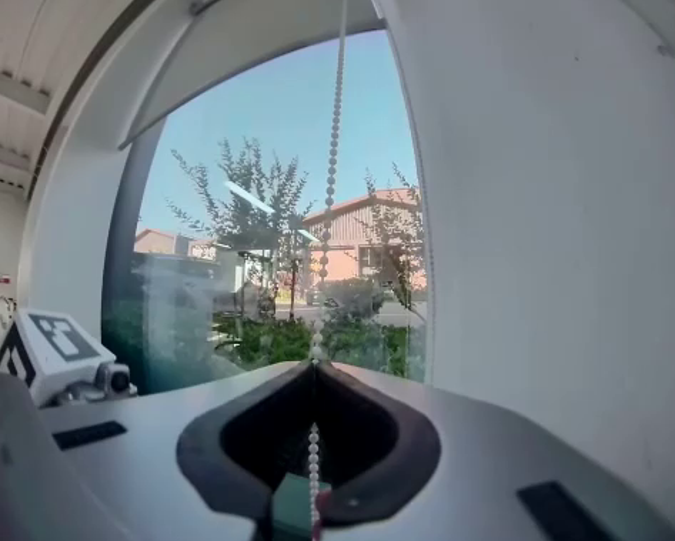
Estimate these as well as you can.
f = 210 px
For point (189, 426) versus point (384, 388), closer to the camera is point (189, 426).
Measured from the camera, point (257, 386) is 8 cm away.
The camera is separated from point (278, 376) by 9 cm.
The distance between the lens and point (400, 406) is 7 cm.
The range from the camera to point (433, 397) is 7 cm.
